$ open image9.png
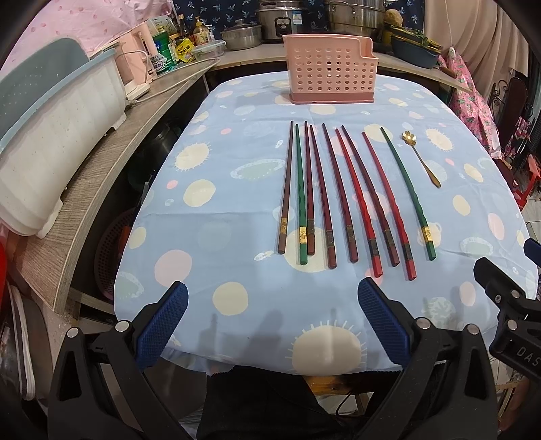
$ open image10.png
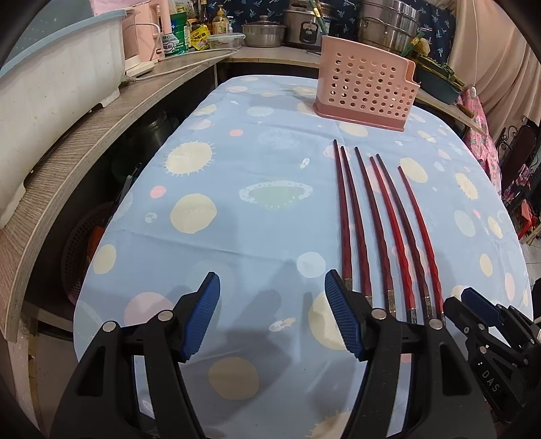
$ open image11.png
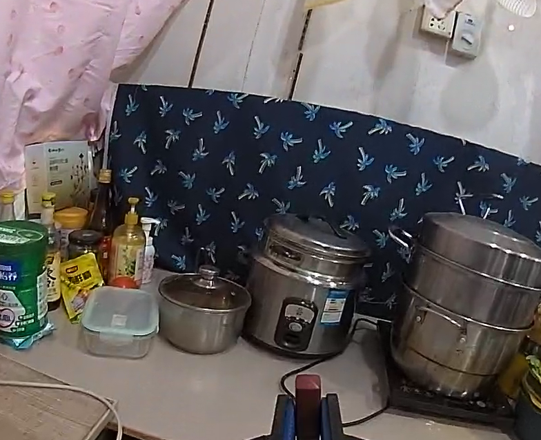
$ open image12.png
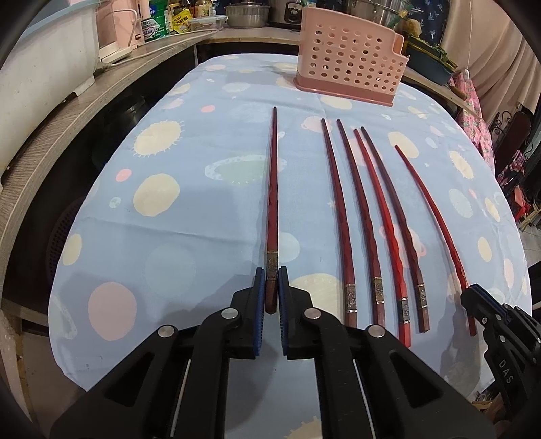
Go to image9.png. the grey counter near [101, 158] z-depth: 27.1 cm
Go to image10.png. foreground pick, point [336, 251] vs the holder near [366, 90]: point [336, 251]
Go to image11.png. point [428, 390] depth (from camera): 71.6 cm
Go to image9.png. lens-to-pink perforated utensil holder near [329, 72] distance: 31.0 cm
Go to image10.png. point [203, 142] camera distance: 26.1 cm
